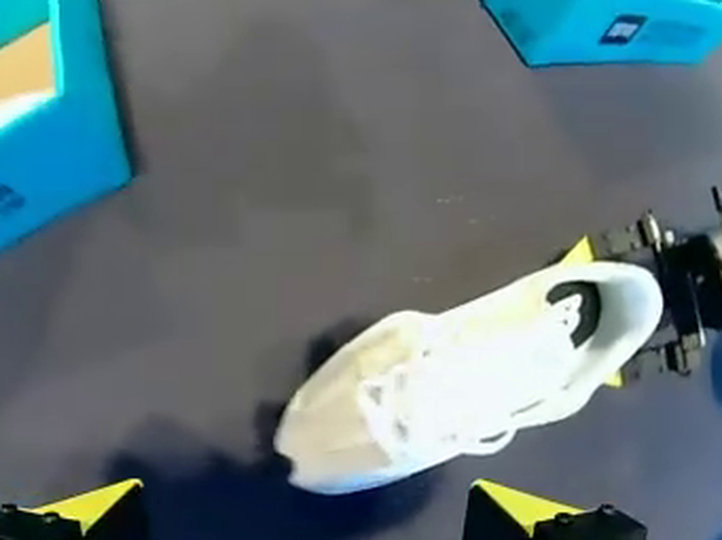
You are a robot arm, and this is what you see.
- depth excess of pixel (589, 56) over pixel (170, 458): 4.8 inches
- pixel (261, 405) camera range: 12.6 inches
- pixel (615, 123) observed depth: 16.8 inches
